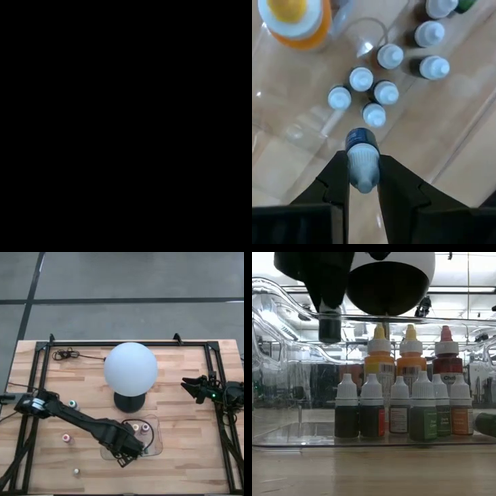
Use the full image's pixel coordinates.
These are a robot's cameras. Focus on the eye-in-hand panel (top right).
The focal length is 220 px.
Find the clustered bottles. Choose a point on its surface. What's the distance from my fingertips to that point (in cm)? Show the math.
Where the fingertips would meet: pixel (365, 162), depth ≈ 11.0 cm
Clustered bottles: pixel (360, 78), depth ≈ 16.0 cm
Ahead = object depth − fingertip depth = 16.0 − 11.0 = 5.0 cm
Right of the fingertips ≈ 0.1 cm
Down from the fingertips ≈ -5.2 cm
Straight-line distance = √(ahead² + right² + down²) = √(5.0² + 0.1² + (-5.2)²) = 7.2 cm
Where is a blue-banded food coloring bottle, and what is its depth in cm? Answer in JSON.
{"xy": [363, 161], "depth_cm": 9.7}
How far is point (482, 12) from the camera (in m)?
0.185
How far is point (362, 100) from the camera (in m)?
0.204
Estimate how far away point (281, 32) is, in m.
0.096
